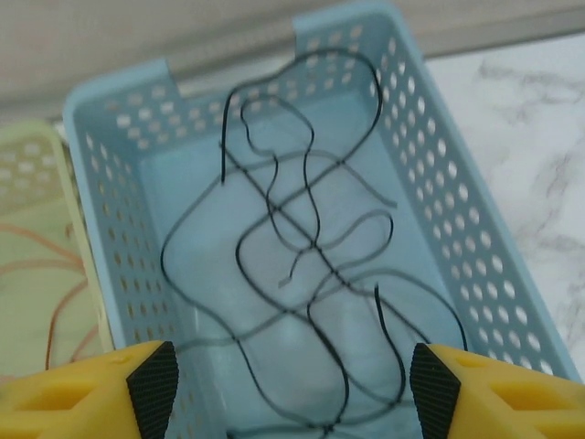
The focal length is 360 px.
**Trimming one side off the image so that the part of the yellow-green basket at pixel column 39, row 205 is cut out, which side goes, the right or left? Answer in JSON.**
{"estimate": "left"}

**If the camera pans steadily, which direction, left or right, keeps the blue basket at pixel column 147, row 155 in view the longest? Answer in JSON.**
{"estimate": "left"}

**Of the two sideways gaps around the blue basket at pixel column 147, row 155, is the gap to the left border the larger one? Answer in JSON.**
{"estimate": "no"}

